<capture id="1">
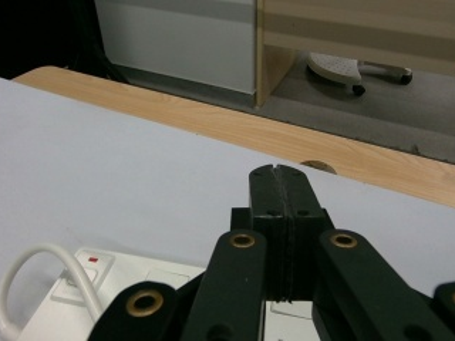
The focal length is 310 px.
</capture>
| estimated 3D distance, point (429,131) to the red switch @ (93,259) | 161.3 centimeters |
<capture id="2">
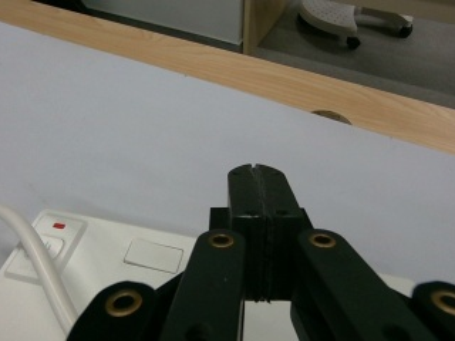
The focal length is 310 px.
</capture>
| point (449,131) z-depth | 29.8 centimeters |
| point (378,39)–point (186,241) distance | 187.3 centimeters |
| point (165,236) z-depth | 17.2 centimeters |
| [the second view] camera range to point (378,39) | 166.5 centimeters |
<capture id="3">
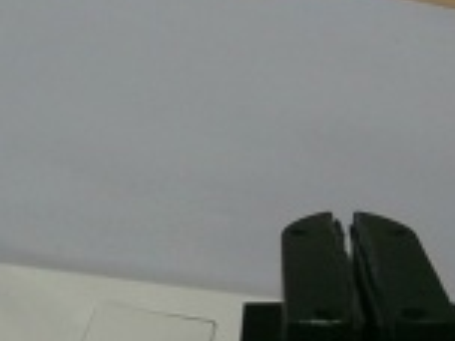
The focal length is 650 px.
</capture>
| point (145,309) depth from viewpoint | 15.3 centimeters |
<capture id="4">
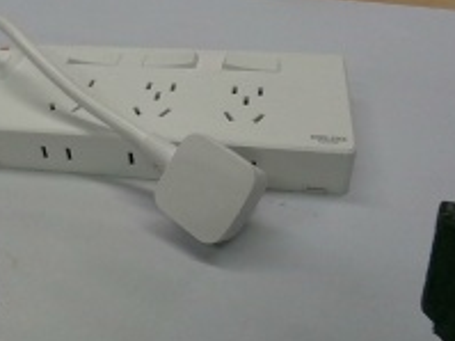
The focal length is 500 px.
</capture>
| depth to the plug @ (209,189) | 19.2 centimeters |
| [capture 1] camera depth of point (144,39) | 161.3 centimeters |
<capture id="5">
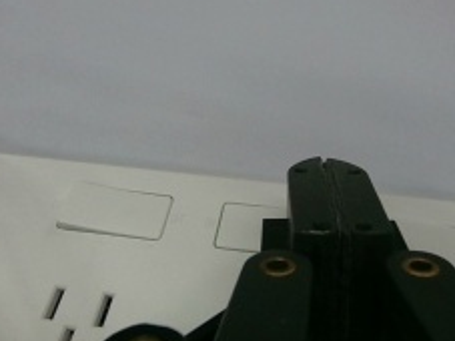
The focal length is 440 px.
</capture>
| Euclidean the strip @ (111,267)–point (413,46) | 15.4 centimeters |
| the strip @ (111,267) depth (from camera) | 11.5 centimeters |
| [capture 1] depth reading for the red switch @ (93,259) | 23.0 centimeters |
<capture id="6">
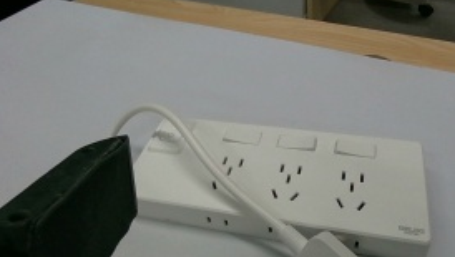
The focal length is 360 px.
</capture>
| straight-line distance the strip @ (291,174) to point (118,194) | 18.1 centimeters |
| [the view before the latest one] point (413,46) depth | 18.4 centimeters |
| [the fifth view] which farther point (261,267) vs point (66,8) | Point (66,8) |
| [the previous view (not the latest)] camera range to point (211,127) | 17.0 centimeters |
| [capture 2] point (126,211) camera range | 21.1 centimeters |
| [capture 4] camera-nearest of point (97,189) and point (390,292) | Point (390,292) |
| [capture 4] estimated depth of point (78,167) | 23.5 centimeters |
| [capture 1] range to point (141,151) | 36.4 centimeters |
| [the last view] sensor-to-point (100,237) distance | 8.0 centimeters |
